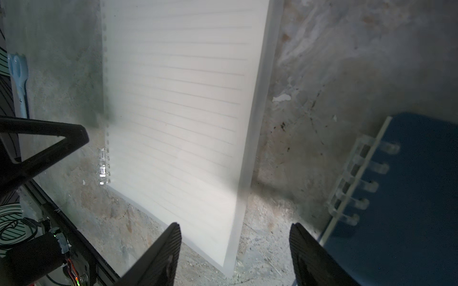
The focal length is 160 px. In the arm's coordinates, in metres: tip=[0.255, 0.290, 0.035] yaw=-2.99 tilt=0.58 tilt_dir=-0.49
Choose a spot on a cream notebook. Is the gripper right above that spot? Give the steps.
Cream notebook: at (183, 49)
Where the gripper would land: (252, 207)
Error right in the image: about -0.058 m
Error up in the image: about 0.114 m
Image right, in the arm's axes = (cos(yaw), sin(yaw)) = (cos(-2.99), sin(-2.99)) = (-0.989, -0.151)
Image up, in the arm's axes = (-sin(yaw), cos(yaw)) = (0.151, -0.989)
Move = error right * image right + error up * image up = -0.058 * (-0.989, -0.151) + 0.114 * (0.151, -0.989) = (0.075, -0.104) m
Goal = tip + move = (0.255, 0.290) + (0.075, -0.104) = (0.330, 0.186) m
Distance to move = sqrt(0.075^2 + (-0.104)^2) = 0.128 m
Lined up (within 0.02 m)? 0.128 >= 0.02, so no
